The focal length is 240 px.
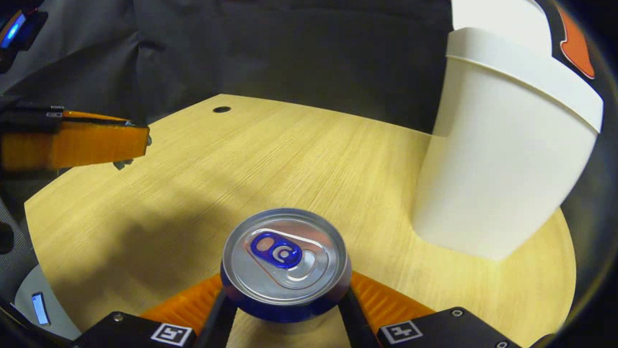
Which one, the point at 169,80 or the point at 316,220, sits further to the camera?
the point at 169,80

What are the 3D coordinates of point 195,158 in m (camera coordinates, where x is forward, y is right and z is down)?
(0.378, -0.203, -0.032)

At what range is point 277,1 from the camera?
39.5 cm

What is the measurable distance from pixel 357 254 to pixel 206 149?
1.101ft

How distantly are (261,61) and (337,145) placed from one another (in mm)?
349

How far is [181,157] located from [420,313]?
0.43m

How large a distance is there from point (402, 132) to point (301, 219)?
1.514 feet

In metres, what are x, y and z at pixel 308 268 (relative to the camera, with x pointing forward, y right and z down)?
(0.085, 0.001, 0.043)

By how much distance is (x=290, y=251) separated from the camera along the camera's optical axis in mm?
89

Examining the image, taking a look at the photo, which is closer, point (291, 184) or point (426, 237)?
point (426, 237)

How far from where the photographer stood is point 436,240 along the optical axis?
241 mm

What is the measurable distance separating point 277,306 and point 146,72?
0.80 metres

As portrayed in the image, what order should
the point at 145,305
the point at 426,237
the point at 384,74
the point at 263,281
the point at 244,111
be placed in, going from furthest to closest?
the point at 244,111
the point at 384,74
the point at 426,237
the point at 145,305
the point at 263,281

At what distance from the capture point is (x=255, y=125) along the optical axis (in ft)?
1.60

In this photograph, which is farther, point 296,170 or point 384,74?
point 384,74

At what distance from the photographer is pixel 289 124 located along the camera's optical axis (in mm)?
495

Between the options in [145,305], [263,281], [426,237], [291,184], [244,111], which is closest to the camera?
[263,281]

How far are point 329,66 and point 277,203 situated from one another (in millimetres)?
385

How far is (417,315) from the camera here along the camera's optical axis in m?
0.08

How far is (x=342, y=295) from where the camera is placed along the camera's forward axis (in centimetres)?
9.2

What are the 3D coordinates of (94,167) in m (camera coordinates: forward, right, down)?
(0.333, -0.454, -0.015)

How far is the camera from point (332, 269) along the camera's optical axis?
0.279 ft

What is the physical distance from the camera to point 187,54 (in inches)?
21.05
